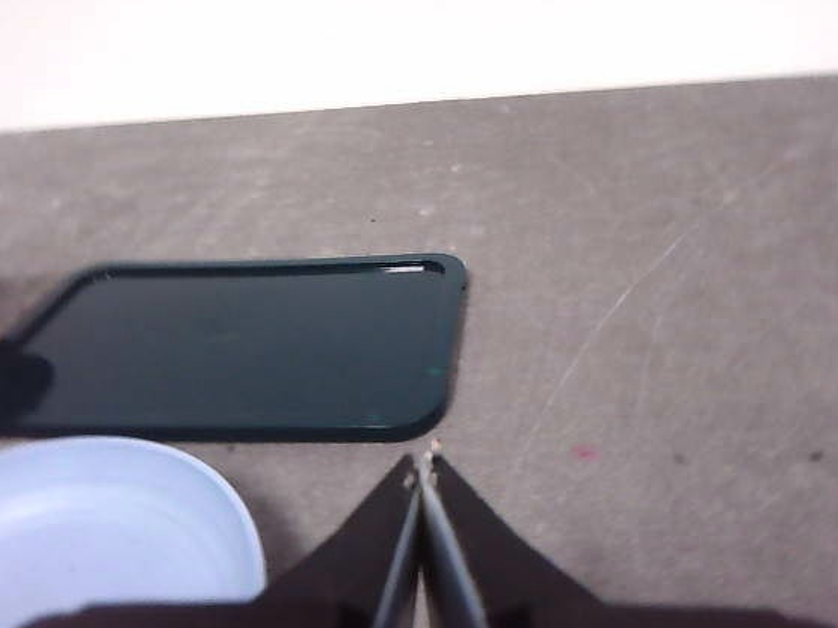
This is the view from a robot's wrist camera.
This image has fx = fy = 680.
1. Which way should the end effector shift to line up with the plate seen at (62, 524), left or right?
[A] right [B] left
[B]
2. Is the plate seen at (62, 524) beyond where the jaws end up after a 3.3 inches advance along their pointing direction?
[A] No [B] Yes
[B]
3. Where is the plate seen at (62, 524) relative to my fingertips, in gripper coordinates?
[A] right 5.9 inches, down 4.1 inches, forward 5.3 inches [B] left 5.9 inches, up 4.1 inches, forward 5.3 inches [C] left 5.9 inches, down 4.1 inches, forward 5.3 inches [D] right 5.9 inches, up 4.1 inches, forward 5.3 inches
[C]
